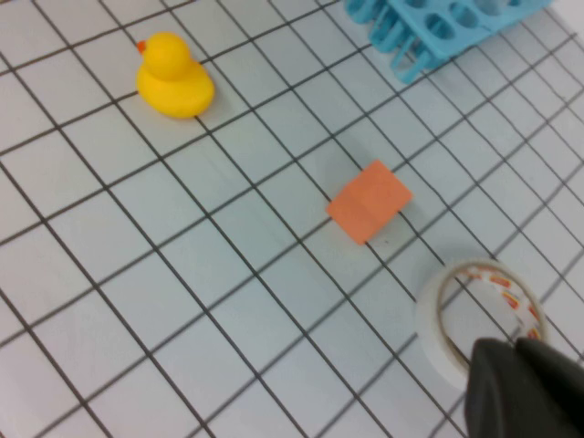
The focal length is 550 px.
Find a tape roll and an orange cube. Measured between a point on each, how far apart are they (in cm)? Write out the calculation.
Tape roll: at (449, 362), depth ≈ 34.6 cm
Orange cube: at (366, 204), depth ≈ 34.9 cm
Difference in the image plane ≈ 11.1 cm
Depth difference = 34.9 − 34.6 = 0.3 cm
Total distance = √(difference in the image plane² + depth difference²) = √(11.1² + 0.3²) = 11.1 cm
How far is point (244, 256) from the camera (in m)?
0.344
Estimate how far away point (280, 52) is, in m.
0.423
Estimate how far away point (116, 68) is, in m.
0.367
